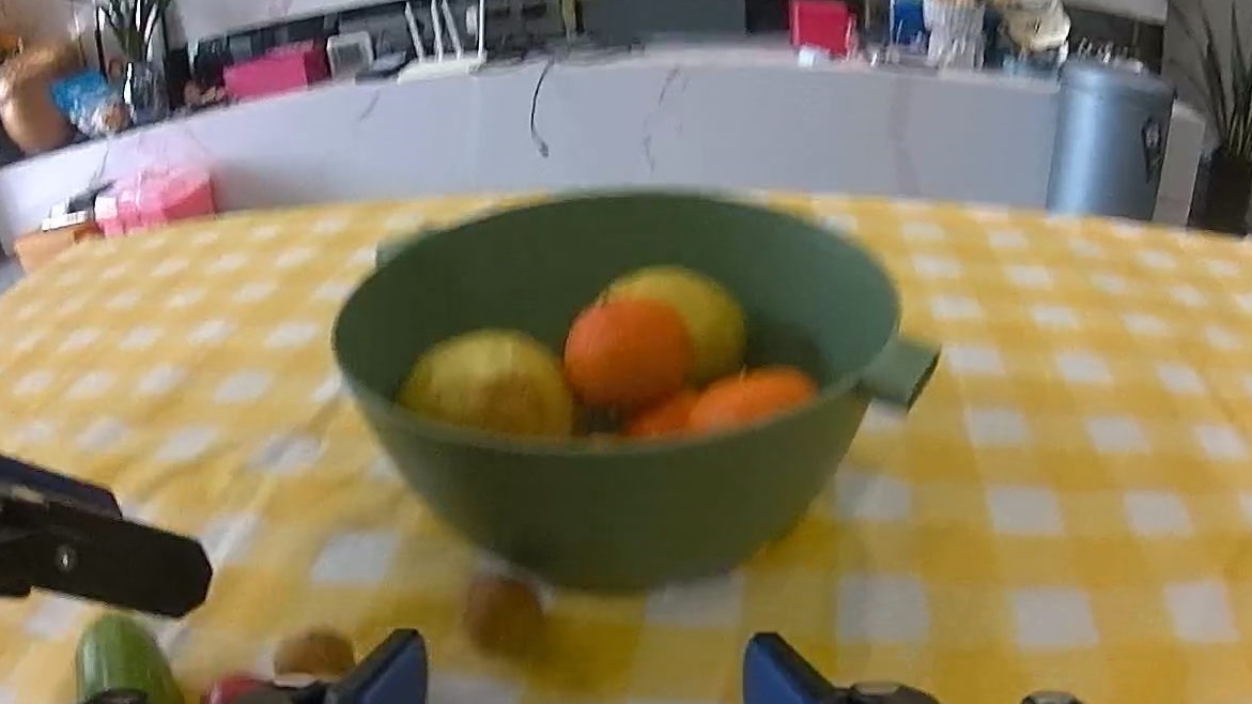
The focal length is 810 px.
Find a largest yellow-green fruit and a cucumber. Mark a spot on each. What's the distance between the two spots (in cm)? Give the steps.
Largest yellow-green fruit: pixel (493, 381), depth ≈ 26.8 cm
Cucumber: pixel (119, 652), depth ≈ 21.2 cm
Difference across the image ≈ 14.1 cm
Depth difference = 26.8 − 21.2 = 5.6 cm
Straight-line distance = √(difference across the image² + depth difference²) = √(14.1² + 5.6²) = 15.2 cm
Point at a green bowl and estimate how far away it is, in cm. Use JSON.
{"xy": [606, 516], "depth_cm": 21.6}
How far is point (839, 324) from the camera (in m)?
0.297
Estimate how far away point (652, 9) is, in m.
1.711
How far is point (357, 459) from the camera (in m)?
0.336
